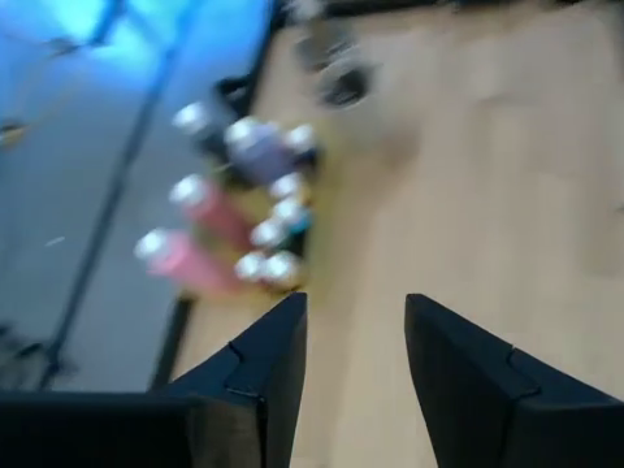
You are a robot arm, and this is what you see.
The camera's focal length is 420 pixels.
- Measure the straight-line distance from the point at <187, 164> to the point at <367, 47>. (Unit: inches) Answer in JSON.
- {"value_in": 55.1}
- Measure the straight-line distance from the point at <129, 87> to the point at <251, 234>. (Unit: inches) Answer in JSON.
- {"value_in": 84.9}
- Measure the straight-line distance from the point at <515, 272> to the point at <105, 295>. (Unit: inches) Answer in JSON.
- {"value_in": 67.6}
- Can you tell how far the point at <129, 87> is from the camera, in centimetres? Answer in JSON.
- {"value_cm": 233.4}
